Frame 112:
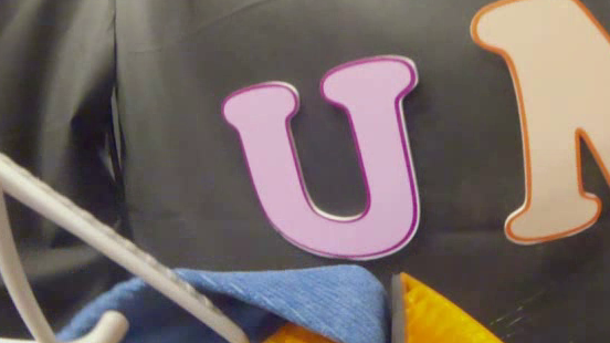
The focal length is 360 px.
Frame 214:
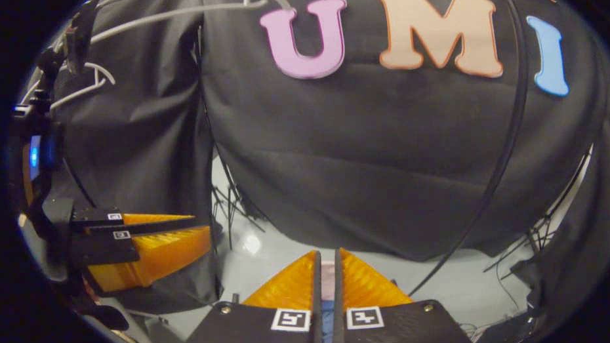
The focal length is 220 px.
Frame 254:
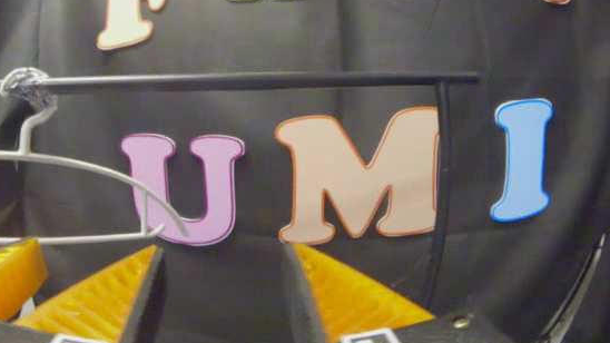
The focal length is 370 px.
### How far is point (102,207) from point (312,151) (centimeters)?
53.0 cm

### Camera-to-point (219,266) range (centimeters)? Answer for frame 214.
105.4 cm

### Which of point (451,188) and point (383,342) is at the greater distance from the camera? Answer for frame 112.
point (451,188)

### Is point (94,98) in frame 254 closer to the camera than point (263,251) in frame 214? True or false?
true

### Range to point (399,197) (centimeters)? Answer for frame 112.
41.1 cm

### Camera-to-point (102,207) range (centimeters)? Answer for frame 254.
76.8 cm

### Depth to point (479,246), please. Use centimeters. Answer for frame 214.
75.5 cm

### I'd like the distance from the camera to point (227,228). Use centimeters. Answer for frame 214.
117.3 cm

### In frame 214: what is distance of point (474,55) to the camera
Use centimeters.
31.6 cm

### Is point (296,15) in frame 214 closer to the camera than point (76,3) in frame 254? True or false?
true

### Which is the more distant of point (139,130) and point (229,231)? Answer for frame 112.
point (139,130)

